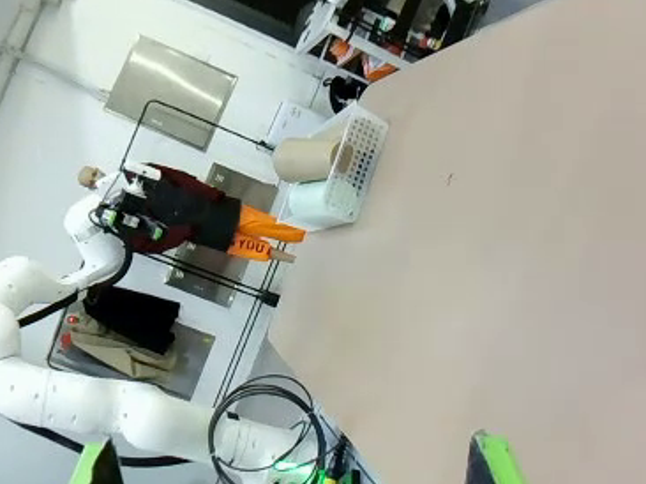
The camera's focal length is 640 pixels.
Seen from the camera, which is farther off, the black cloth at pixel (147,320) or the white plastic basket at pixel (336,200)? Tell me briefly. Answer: The more distant is the black cloth.
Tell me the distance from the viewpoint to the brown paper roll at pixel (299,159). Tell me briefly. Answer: 113.8 centimetres, roughly.
